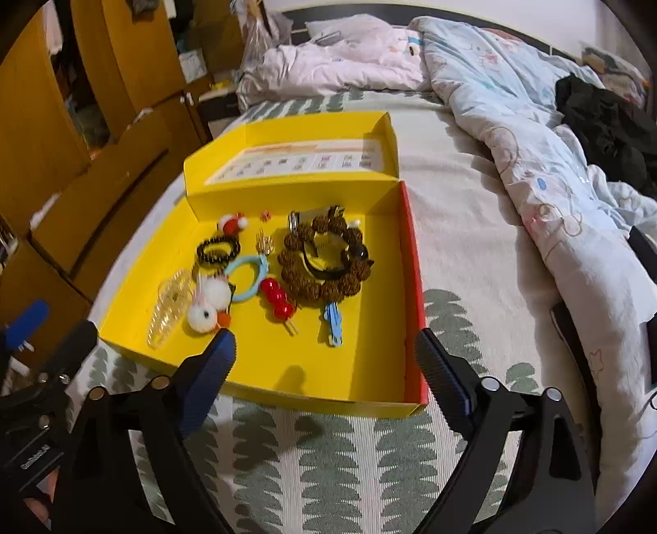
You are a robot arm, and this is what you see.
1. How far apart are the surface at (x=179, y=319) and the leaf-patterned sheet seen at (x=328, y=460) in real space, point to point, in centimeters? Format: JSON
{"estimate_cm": 21.4}
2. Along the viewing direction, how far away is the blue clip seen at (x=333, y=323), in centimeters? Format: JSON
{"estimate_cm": 21.4}
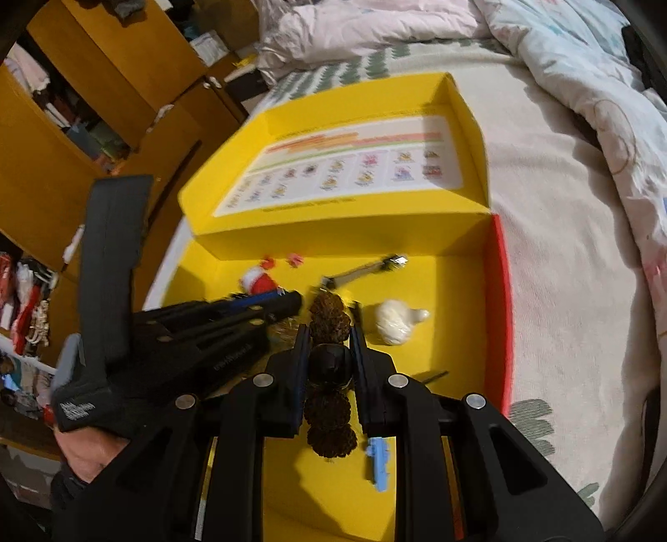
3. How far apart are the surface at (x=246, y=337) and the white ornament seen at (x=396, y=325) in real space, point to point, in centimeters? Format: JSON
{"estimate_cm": 9.6}
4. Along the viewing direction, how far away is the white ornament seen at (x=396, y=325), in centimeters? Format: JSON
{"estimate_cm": 16.1}
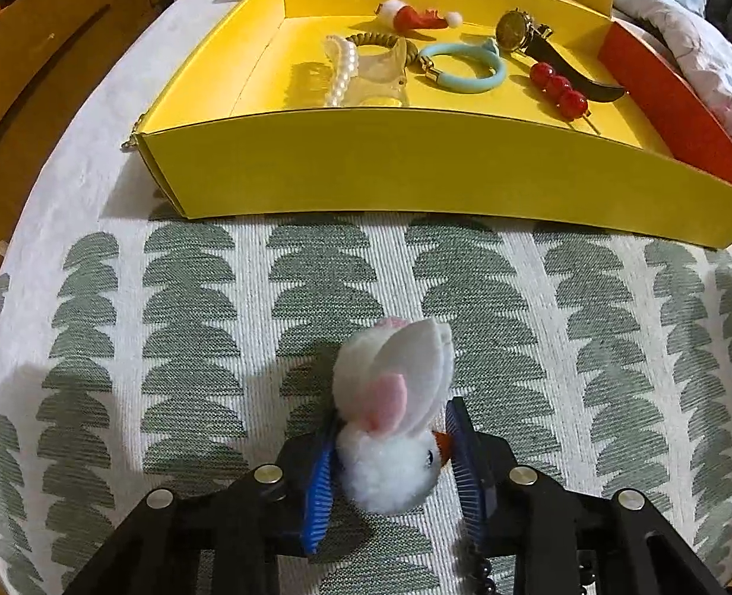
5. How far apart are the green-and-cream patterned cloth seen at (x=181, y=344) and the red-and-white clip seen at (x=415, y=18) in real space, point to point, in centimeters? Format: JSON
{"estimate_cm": 27.2}
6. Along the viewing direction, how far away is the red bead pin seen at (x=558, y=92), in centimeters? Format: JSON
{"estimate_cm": 18.7}
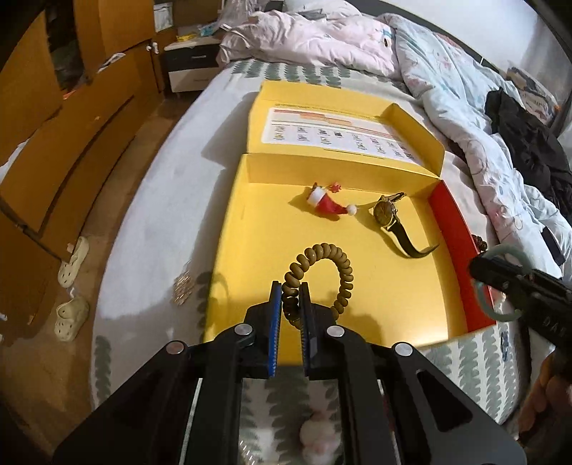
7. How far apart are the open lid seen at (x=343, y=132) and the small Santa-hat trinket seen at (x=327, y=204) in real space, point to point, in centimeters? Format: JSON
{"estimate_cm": 16.6}
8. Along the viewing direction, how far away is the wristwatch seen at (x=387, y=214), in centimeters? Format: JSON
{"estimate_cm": 27.0}
